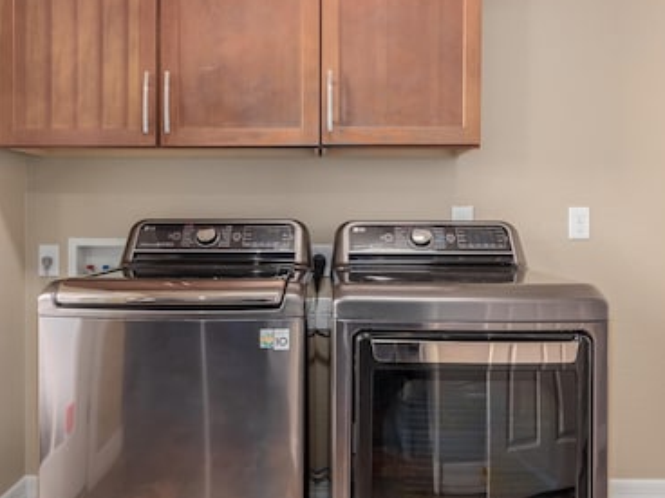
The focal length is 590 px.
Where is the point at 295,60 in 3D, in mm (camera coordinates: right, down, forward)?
(-123, -621, 1890)

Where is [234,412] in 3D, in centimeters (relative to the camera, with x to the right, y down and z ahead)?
(-26, 42, 153)

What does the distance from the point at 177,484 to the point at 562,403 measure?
1.00m

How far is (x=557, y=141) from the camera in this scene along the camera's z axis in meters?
2.26

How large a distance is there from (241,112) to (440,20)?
71 cm

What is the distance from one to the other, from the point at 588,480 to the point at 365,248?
939 mm

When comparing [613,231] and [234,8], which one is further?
[613,231]

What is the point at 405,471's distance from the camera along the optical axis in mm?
1526

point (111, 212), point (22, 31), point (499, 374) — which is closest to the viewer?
point (499, 374)

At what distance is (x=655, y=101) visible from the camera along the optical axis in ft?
7.38

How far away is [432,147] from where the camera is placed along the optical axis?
197cm

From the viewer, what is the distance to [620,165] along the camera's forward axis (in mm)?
2264

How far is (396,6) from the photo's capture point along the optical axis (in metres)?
1.87

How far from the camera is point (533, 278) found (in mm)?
1673

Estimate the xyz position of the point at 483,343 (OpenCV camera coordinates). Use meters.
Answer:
(0.38, 0.23, 1.49)

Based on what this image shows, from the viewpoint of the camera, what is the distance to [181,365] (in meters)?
1.52

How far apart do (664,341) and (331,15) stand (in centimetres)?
175

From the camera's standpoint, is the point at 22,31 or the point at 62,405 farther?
the point at 22,31

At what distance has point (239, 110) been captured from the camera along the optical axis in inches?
75.0

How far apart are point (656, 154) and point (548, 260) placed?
57cm

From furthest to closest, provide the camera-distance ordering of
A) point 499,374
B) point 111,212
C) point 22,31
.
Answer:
point 111,212 > point 22,31 > point 499,374

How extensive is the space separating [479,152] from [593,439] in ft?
3.72

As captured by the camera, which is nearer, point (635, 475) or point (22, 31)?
point (22, 31)
